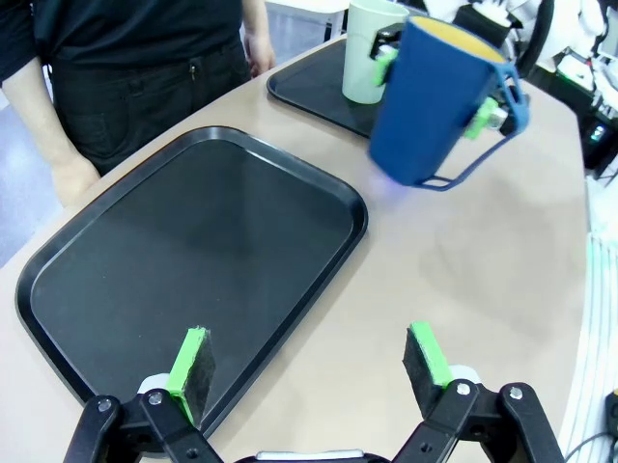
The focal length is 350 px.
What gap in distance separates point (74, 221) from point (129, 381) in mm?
195

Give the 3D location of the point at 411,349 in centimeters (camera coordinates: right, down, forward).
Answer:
(4.0, 4.3, 12.5)

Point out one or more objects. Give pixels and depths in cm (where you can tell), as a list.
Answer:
- tray (194, 242): 34.1 cm
- mug (435, 107): 21.2 cm
- pale mint-green tumbler (367, 53)

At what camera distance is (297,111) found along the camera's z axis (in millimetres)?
501

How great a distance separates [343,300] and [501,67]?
0.779ft

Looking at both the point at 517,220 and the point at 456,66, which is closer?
the point at 456,66

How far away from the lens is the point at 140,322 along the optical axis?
0.284 m

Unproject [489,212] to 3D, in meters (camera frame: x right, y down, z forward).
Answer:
(0.236, -0.034, 0.415)

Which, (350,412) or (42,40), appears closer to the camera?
(350,412)

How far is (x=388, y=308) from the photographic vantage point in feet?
1.057

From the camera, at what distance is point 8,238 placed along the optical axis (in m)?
1.302

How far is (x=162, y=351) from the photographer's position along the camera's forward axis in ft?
0.889

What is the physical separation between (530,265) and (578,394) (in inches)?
11.11

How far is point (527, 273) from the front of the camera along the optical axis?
362 millimetres

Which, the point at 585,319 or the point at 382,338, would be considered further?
the point at 585,319

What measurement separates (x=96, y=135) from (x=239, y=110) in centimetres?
23.9

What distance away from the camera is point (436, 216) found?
0.400 meters

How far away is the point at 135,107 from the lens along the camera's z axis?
477 millimetres
